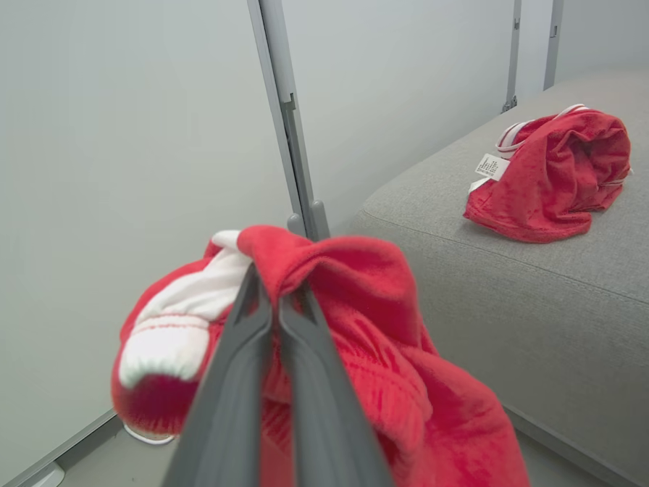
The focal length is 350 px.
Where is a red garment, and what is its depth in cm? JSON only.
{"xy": [559, 183], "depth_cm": 38.1}
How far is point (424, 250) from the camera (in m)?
0.493
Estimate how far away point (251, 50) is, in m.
0.660
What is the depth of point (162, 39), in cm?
55.9
